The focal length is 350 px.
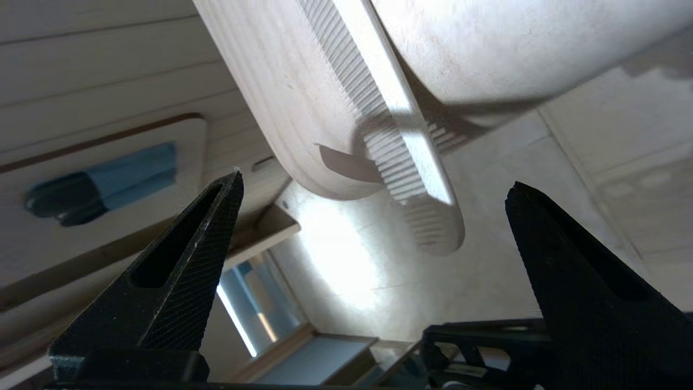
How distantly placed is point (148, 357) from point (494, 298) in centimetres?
137.5

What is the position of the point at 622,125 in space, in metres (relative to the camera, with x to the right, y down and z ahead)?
(0.574, -0.156, 0.726)

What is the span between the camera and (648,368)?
6.5cm

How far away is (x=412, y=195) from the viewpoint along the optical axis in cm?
12.1

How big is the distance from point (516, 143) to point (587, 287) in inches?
37.19

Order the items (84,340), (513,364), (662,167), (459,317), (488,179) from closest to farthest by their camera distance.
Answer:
(84,340) → (513,364) → (662,167) → (488,179) → (459,317)

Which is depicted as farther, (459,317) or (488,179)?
(459,317)

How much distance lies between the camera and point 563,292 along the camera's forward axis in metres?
0.090

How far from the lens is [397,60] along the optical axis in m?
0.104

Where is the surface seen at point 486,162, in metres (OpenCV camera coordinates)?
(0.407, -0.112, 1.021)

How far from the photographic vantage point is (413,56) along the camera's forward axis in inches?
4.01

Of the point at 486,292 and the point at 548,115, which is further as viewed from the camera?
the point at 486,292

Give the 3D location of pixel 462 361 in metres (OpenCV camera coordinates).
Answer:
(0.099, 0.138, 0.302)

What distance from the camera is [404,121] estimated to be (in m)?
0.107

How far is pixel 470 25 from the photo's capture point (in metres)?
0.090

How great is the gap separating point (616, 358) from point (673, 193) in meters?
0.890

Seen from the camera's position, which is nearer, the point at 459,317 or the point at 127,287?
the point at 127,287

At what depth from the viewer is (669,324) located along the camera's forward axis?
0.233 ft

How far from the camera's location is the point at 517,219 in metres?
0.114

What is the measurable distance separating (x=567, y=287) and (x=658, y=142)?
83.9cm

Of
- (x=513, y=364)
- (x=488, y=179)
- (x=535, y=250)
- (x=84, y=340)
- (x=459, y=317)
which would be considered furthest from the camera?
(x=459, y=317)

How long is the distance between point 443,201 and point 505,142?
0.940 metres

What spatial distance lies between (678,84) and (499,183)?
446 mm
